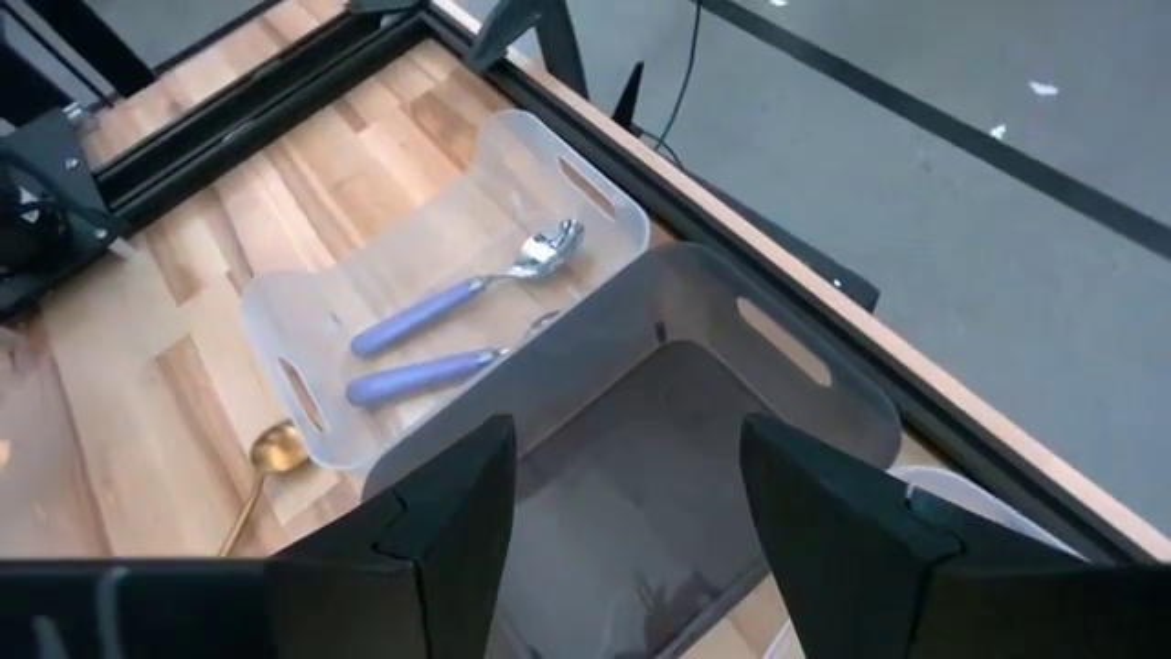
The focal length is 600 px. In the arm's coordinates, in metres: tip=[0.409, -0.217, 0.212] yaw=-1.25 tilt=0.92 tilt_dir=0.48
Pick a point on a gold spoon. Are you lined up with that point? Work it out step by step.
Gold spoon: pixel (279, 454)
Going straight down, the gripper lands at: (691, 593)
Error right in the picture ≈ -0.238 m
Error up in the picture ≈ 0.081 m
Picture right, in the arm's axes = (cos(yaw), sin(yaw)) = (cos(-1.25), sin(-1.25)) = (0.315, -0.949)
Picture up, in the arm's axes = (-sin(yaw), cos(yaw)) = (0.949, 0.315)
Move = error right * picture right + error up * picture up = -0.238 * (0.315, -0.949) + 0.081 * (0.949, 0.315) = (0.002, 0.251) m
Target = tip + move = (0.409, -0.217) + (0.002, 0.251) = (0.411, 0.034) m
Distance to move = sqrt(0.002^2 + 0.251^2) = 0.251 m
Lined up (within 0.02 m)? 0.251 >= 0.02, so no
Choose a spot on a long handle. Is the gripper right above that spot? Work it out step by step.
Long handle: pixel (416, 317)
Going straight down, the gripper lands at: (691, 593)
Error right in the picture ≈ -0.156 m
Error up in the picture ≈ 0.164 m
Picture right, in the arm's axes = (cos(yaw), sin(yaw)) = (cos(-1.25), sin(-1.25)) = (0.315, -0.949)
Picture up, in the arm's axes = (-sin(yaw), cos(yaw)) = (0.949, 0.315)
Move = error right * picture right + error up * picture up = -0.156 * (0.315, -0.949) + 0.164 * (0.949, 0.315) = (0.106, 0.200) m
Target = tip + move = (0.409, -0.217) + (0.106, 0.200) = (0.515, -0.017) m
Distance to move = sqrt(0.106^2 + 0.200^2) = 0.226 m
Lined up (within 0.02 m)? 0.226 >= 0.02, so no
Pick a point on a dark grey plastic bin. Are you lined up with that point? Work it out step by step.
Dark grey plastic bin: pixel (681, 350)
Going straight down, the gripper lands at: (691, 593)
Error right in the picture ≈ 0.007 m
Error up in the picture ≈ 0.128 m
Picture right, in the arm's axes = (cos(yaw), sin(yaw)) = (cos(-1.25), sin(-1.25)) = (0.315, -0.949)
Picture up, in the arm's axes = (-sin(yaw), cos(yaw)) = (0.949, 0.315)
Move = error right * picture right + error up * picture up = 0.007 * (0.315, -0.949) + 0.128 * (0.949, 0.315) = (0.124, 0.034) m
Target = tip + move = (0.409, -0.217) + (0.124, 0.034) = (0.533, -0.183) m
Distance to move = sqrt(0.124^2 + 0.034^2) = 0.129 m
Lined up (within 0.02 m)? 0.129 >= 0.02, so no
